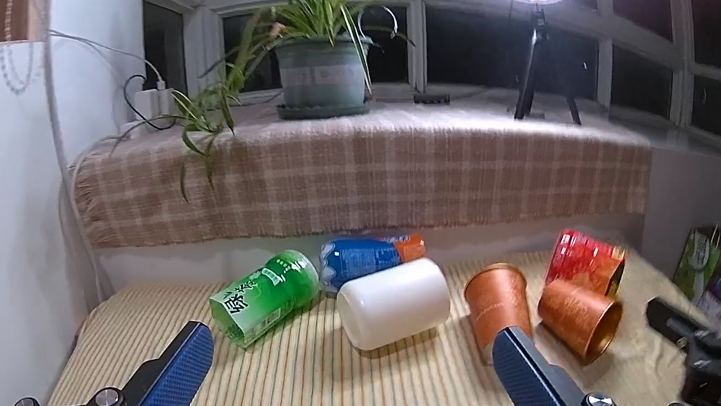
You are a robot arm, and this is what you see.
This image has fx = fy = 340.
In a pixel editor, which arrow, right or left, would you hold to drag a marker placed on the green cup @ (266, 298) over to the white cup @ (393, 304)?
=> right
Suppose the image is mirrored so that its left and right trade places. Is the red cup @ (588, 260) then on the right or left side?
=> left
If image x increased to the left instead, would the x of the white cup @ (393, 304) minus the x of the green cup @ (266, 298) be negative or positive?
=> negative
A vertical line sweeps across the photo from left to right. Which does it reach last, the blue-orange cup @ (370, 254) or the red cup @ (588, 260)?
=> the red cup
